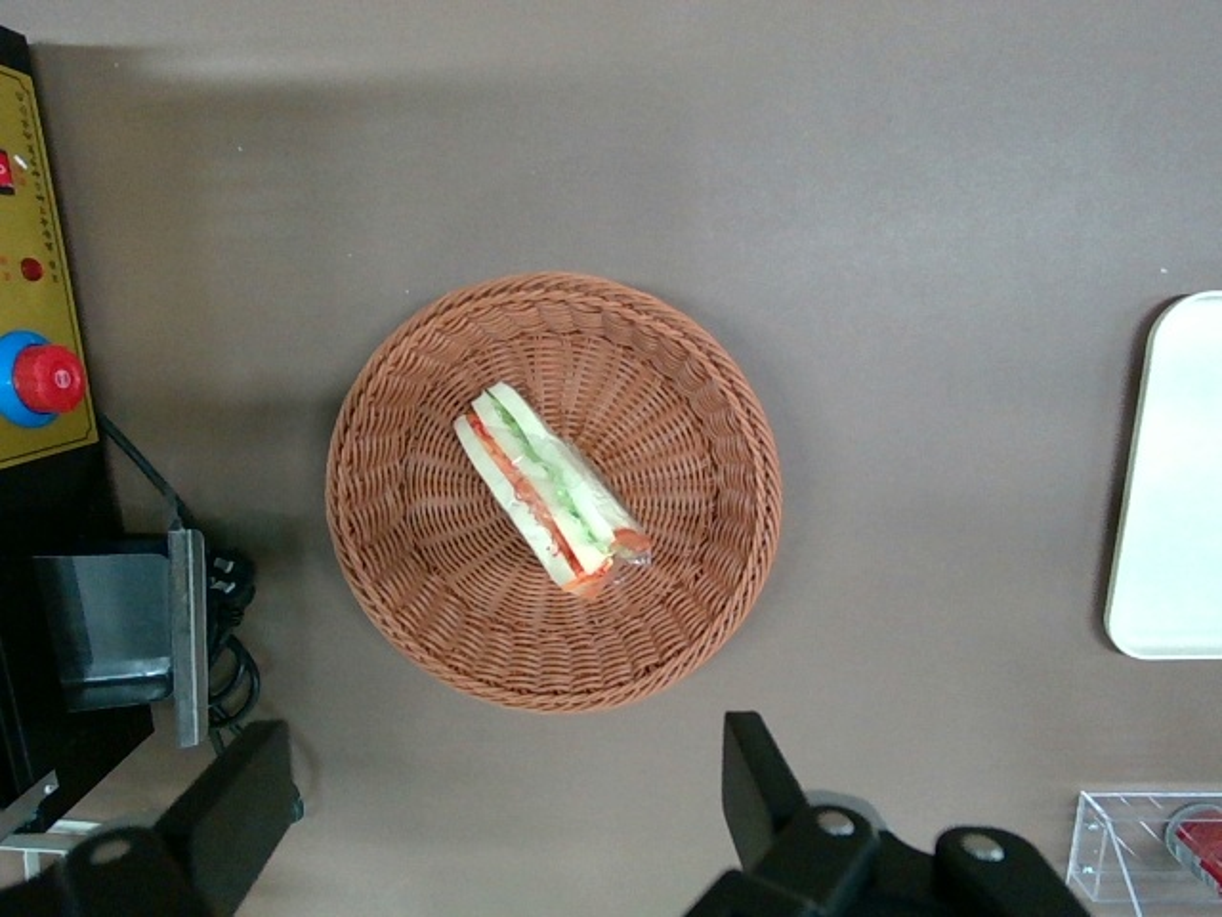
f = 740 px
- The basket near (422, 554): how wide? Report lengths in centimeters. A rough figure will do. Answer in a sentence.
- For the basket near (422, 554), the width is 29 centimeters.
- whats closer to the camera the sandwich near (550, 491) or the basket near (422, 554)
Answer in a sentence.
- Measured from the camera, the closer of the sandwich near (550, 491) and the basket near (422, 554) is the sandwich.
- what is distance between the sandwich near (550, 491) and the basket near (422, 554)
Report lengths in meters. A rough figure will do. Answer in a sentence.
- From the sandwich near (550, 491) to the basket near (422, 554) it is 0.15 meters.
